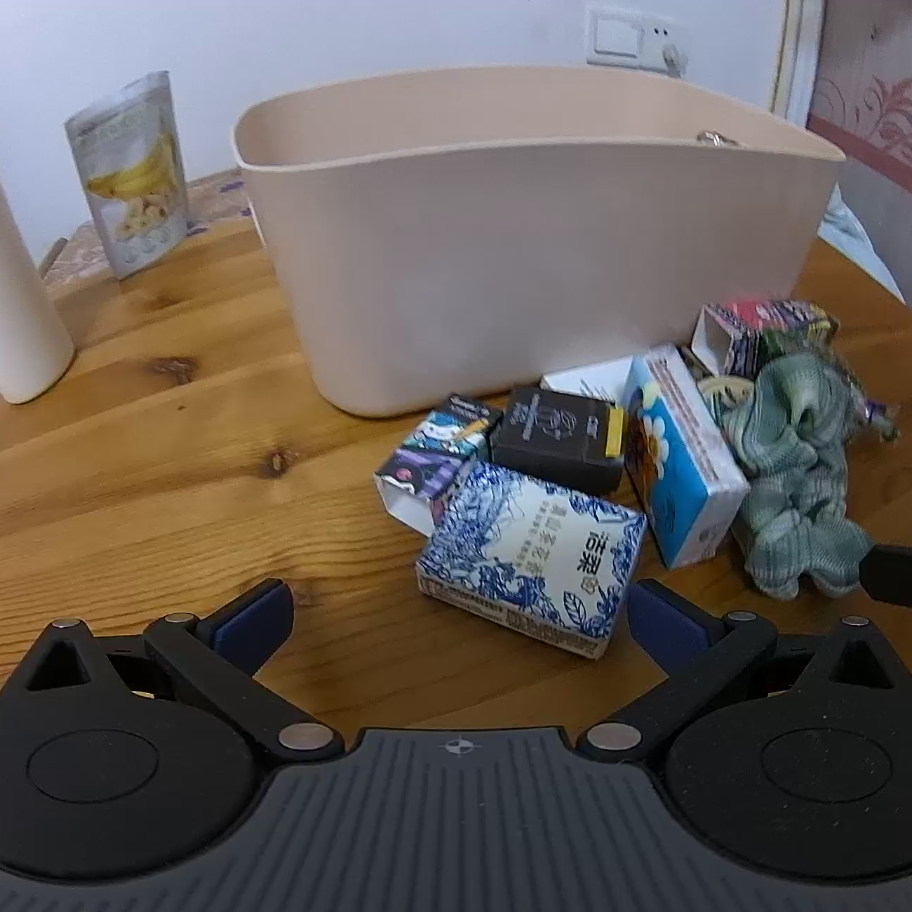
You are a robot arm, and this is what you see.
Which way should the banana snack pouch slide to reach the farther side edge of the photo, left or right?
Right
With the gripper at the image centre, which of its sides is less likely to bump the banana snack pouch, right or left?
Right
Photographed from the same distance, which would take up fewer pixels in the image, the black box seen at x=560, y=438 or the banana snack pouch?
The black box
